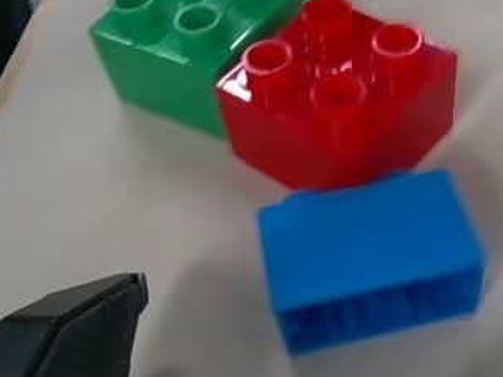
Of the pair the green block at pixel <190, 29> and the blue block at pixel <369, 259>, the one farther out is the green block.
